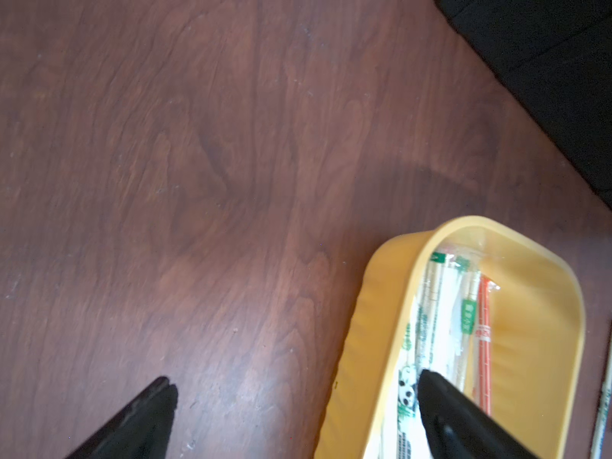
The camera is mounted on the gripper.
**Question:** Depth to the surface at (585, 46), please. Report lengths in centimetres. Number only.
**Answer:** 19.0

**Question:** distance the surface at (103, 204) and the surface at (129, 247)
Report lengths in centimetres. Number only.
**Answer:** 2.7

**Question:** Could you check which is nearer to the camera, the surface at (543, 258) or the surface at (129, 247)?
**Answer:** surface at (129, 247)

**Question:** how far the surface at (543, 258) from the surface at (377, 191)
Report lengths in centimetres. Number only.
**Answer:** 11.8

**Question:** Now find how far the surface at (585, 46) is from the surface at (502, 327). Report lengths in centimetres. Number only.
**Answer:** 21.0

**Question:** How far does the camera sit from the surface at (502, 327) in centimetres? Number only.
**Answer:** 22.9

